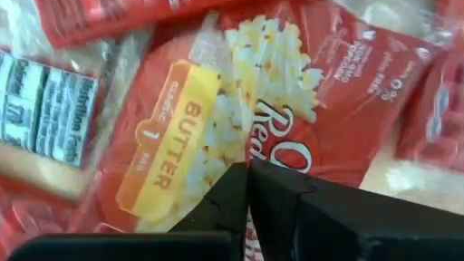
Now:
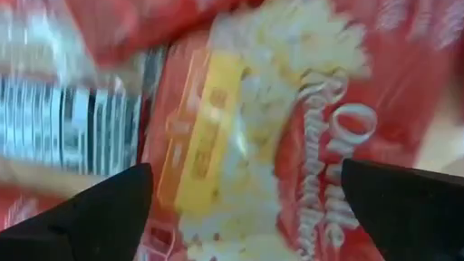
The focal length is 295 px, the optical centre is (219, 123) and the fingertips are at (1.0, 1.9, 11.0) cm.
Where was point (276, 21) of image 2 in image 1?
[251, 44]
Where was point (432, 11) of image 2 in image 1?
[384, 74]
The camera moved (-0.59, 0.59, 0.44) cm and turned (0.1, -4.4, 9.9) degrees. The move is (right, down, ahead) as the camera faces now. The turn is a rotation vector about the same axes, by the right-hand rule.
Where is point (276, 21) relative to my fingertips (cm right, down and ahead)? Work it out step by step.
Same point in image 1: (251, 44)
Lens distortion: small
Corrected for the turn = (251, 44) rotated by (-0.1, 4.4, -9.9) degrees = (260, 37)
Parallax in x = 260 - 276 = -16 px
Pixels from centre = 260 - 219 = 41 px
Depth = (focal length * move right - pixels from centre * move ahead) / parallax = (295 * (-0.59) - 41 * 0.44) / (-16) = (-174.05 - 18.04) / (-16) = -192.09 / (-16) = 12.0 cm
Right of the camera = (x - centre x) * depth / focal length = (276 - 219) * 12.0 / 295 = 2.3 cm
Down from the camera = (y - centre y) * depth / focal length = (21 - 123) * 12.0 / 295 = -4.1 cm
From the fingertips = (right, down, depth) - fingertips = (2.3, -4.1, 12.0) - (1.0, 1.9, 11.0) = (1.3, -6.0, 1.0) cm
Between the fingers? no
